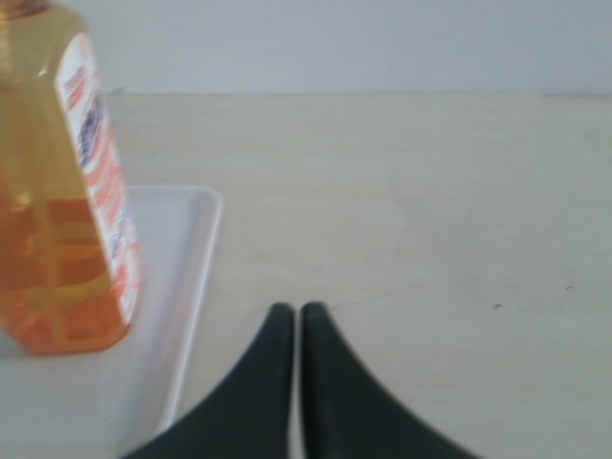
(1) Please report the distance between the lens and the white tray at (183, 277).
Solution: 373 millimetres.
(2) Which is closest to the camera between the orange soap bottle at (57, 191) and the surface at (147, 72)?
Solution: The orange soap bottle at (57, 191).
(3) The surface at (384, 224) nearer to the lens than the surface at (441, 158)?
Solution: Yes.
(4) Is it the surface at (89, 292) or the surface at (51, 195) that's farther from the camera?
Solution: The surface at (89, 292).
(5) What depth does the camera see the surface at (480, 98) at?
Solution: 674 millimetres.
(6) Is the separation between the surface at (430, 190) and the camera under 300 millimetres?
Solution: No.
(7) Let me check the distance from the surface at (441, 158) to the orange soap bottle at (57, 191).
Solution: 406 millimetres.
